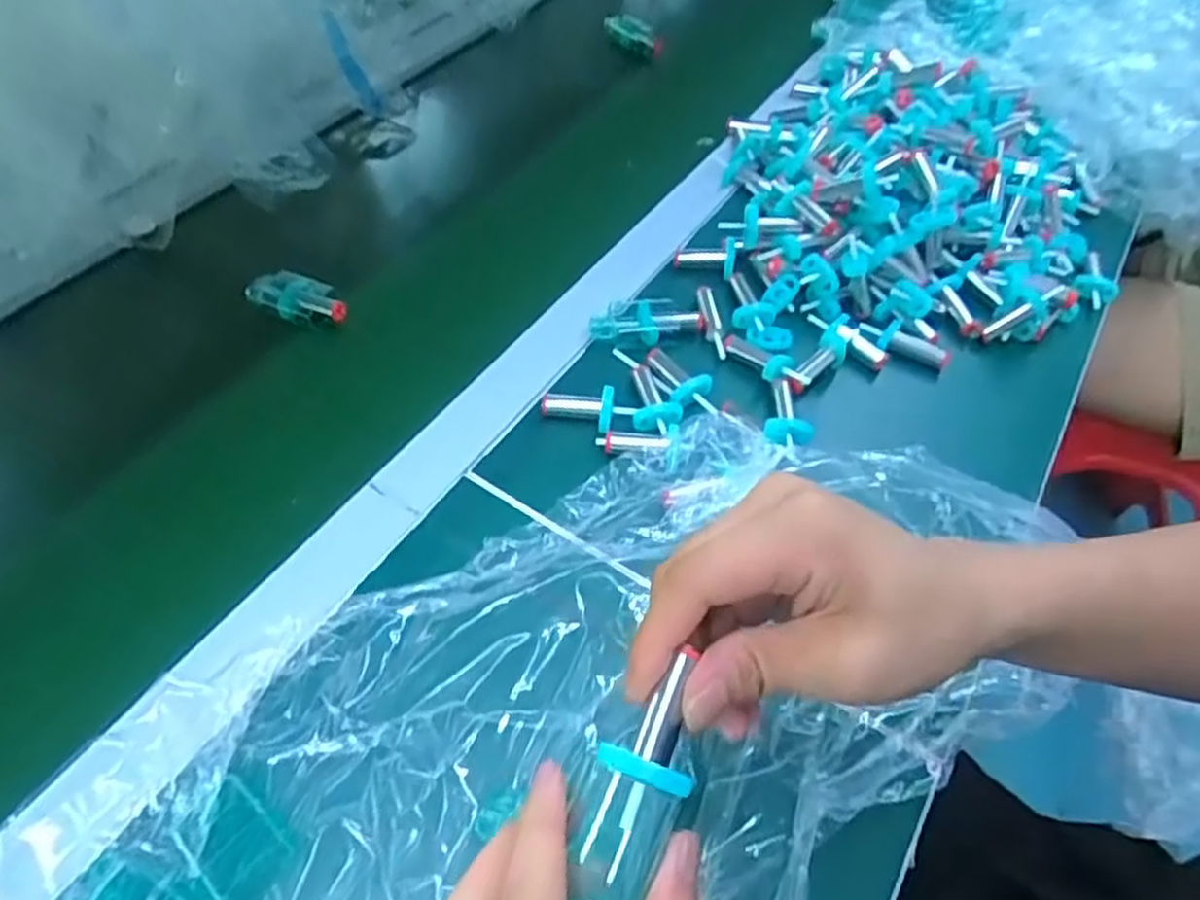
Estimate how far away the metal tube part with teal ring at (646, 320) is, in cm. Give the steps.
Edge pixels: (589, 321), (705, 324)
Physical span ~ 8.1 cm
Span in the image = sqrt((705 - 589)**2 + (324 - 321)**2) = 116 px
Focal length ~ 760 px
Distance = focal length * physical span / span in the image = 760 * 8.1 / 116 = 53.1 cm
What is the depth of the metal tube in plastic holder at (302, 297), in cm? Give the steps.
Edge pixels: (248, 284), (347, 315)
Physical span ~ 7.3 cm
Span in the image = sqrt((347 - 248)**2 + (315 - 284)**2) = 104 px
Distance = focal length * physical span / span in the image = 760 * 7.3 / 104 = 53.3 cm
